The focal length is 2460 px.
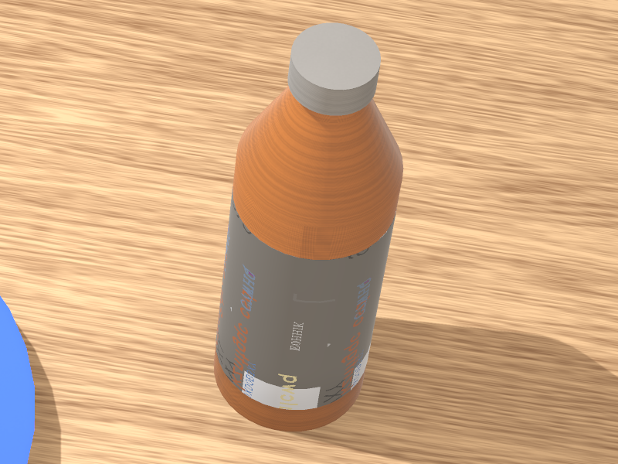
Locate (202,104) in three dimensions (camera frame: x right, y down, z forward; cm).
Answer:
(-4.5, -5.4, 103.6)

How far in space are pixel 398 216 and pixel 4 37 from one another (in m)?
0.188

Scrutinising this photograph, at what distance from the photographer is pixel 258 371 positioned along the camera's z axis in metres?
0.913

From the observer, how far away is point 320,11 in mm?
1075

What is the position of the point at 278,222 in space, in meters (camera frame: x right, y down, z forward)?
(-0.010, -0.003, 0.843)

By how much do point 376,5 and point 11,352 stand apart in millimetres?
257

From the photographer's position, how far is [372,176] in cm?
83.8

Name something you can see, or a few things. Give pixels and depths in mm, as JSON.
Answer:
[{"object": "bottle", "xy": [308, 237], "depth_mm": 844}]

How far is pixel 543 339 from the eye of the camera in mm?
976

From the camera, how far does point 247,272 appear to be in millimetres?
876

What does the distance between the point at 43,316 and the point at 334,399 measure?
0.399 feet

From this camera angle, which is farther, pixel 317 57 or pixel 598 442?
pixel 598 442

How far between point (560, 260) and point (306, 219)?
19.5cm

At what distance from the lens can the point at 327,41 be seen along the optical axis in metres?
0.818

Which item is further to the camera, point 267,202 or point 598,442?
point 598,442

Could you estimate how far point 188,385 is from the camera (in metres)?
0.947

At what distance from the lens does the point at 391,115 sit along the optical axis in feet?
3.419

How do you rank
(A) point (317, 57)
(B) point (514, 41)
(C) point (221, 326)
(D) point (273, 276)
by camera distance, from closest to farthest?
1. (A) point (317, 57)
2. (D) point (273, 276)
3. (C) point (221, 326)
4. (B) point (514, 41)
